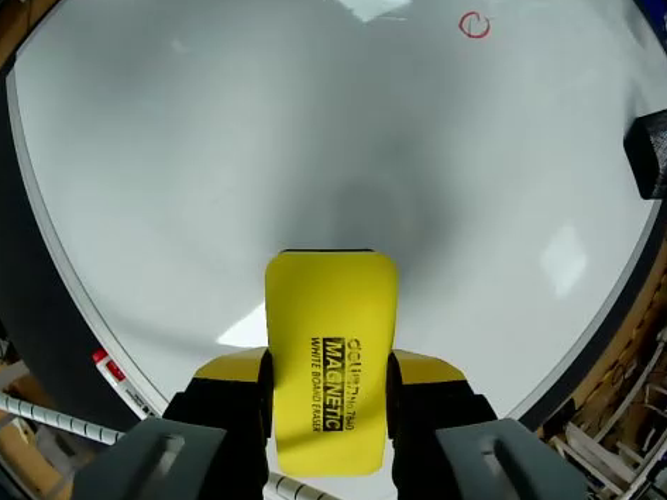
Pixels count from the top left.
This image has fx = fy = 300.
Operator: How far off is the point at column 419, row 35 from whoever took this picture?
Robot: ~6.0in
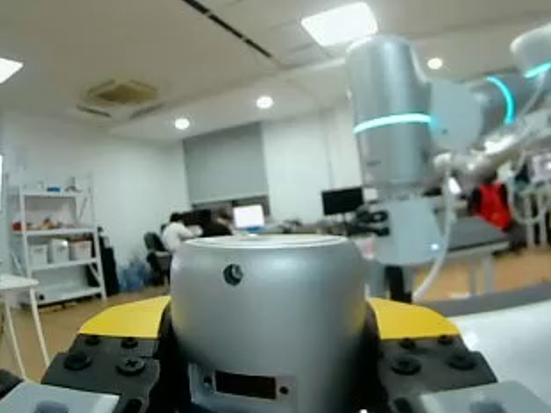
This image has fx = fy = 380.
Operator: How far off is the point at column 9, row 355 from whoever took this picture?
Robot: ~91.4in
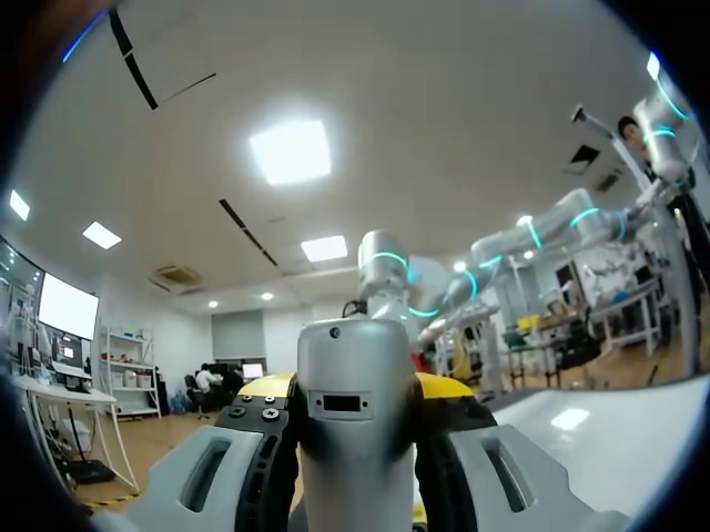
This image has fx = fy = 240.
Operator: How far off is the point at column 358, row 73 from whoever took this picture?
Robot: ~47.1in
